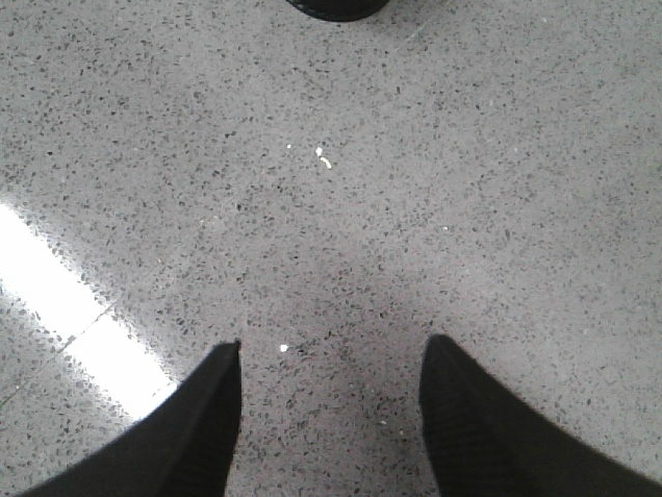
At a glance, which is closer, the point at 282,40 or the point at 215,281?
the point at 215,281

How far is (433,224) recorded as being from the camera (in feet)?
0.955

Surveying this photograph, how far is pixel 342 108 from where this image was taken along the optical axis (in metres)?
0.297

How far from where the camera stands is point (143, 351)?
25.5 cm

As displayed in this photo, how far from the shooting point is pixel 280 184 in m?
0.282

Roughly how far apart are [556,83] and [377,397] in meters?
0.224

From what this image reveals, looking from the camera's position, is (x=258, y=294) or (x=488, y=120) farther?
(x=488, y=120)

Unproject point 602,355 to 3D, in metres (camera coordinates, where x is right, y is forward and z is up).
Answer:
(0.153, 0.289, -0.060)

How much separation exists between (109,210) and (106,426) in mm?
106

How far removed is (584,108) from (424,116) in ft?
0.349

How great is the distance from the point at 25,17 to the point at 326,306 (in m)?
0.228

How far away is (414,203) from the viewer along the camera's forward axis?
0.292 meters

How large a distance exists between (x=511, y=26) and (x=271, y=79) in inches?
6.33

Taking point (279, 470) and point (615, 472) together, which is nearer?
point (615, 472)

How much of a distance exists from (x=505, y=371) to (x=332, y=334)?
0.318 ft

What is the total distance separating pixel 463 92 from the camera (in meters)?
0.312

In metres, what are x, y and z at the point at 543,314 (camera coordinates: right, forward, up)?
(0.120, 0.289, -0.037)

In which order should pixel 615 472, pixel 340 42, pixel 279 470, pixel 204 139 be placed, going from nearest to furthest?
pixel 615 472 → pixel 279 470 → pixel 204 139 → pixel 340 42

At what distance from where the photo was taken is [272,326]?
0.267m

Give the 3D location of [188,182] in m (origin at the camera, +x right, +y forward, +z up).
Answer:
(-0.076, 0.275, 0.035)

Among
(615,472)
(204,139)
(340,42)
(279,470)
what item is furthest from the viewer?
(340,42)

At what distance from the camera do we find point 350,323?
0.895 feet

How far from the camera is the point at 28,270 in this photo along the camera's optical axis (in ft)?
0.835
